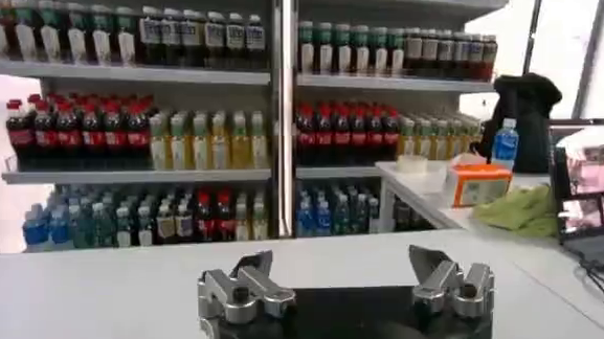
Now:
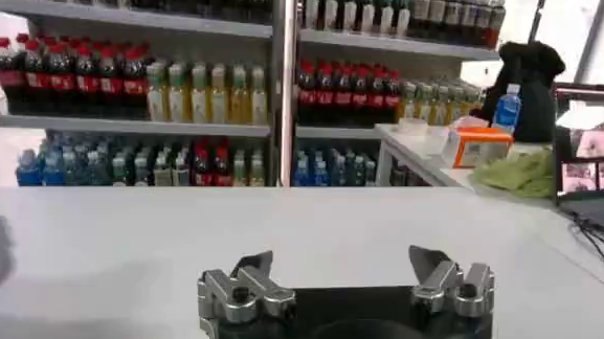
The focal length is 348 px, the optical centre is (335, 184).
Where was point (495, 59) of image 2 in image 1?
[492, 91]
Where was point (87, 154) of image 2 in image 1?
[92, 205]
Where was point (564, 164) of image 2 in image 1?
[566, 201]
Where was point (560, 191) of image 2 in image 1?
[564, 230]
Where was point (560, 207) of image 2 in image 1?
[565, 247]
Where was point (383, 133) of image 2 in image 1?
[383, 171]
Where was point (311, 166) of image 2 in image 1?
[314, 207]
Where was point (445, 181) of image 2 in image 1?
[446, 222]
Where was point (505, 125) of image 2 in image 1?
[504, 159]
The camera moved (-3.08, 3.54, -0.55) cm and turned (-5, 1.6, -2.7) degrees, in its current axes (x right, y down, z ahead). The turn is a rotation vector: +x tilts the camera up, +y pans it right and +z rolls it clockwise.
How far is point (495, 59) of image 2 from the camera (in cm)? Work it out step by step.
Match in image 1: (492, 91)
Lens distortion: small
With the camera's turn undone = (492, 91) rotated by (5, -1.6, 2.7) degrees = (489, 66)
Parallax in y = 66 − 59 = 7 px, too small to triangulate
Depth ≈ 148.0 cm
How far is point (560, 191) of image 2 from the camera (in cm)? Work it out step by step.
Match in image 1: (564, 230)
Lens distortion: small
With the camera's turn undone = (564, 230) rotated by (5, -1.6, 2.7) degrees = (547, 209)
Parallax in y = 209 − 191 = 18 px
Pixels from centre = 209 − 184 = 25 px
Depth = (focal length × move down − pixels from centre × move ahead) / parallax = (348 × 3.54 − 25 × (-0.55)) / 18 = (1231.92 − (-13.75)) / 18 = 1245.67 / 18 = 69.2 cm
